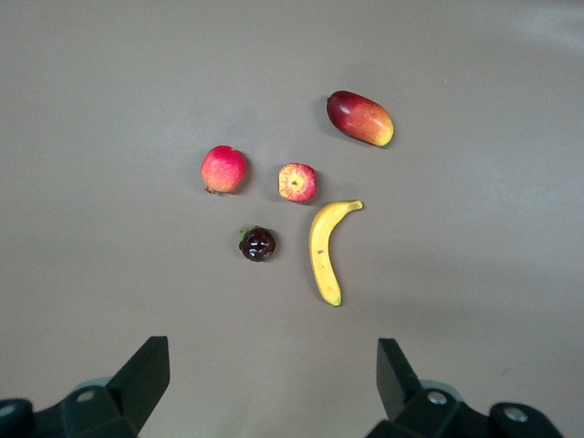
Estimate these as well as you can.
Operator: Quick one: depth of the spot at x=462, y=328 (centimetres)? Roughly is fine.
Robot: The depth is 63 cm.
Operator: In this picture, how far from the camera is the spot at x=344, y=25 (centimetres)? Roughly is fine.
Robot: 61 cm or so.
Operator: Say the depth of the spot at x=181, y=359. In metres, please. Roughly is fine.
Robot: Close to 0.69 m.
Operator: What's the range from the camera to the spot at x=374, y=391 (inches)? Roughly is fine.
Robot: I'd estimate 26 in.
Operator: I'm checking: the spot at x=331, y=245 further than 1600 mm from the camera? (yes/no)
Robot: no
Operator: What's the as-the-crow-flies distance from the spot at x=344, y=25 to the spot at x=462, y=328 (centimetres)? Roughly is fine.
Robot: roughly 58 cm
